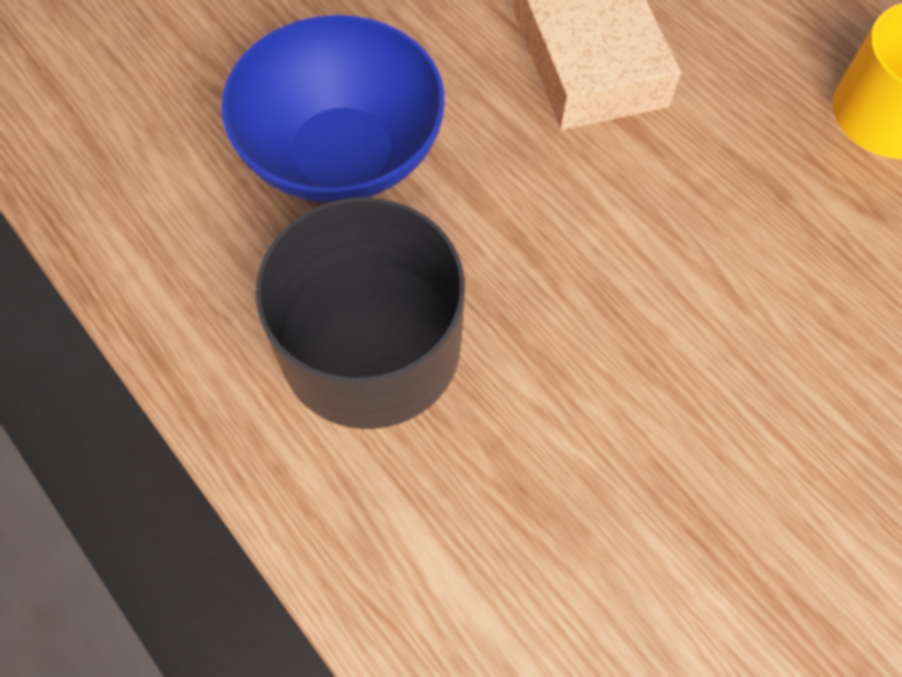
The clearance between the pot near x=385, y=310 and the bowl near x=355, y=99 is 2.5cm.
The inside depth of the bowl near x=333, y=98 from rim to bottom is 6.2cm.
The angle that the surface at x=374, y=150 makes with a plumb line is 90°.
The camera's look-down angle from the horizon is 65°.
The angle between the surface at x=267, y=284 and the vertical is 2°.
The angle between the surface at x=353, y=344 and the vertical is 90°.
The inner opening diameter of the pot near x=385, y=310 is 13.9cm.
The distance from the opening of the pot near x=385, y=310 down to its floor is 9.3cm.
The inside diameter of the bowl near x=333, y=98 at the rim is 17.2cm.
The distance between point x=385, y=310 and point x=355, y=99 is 20.8cm.
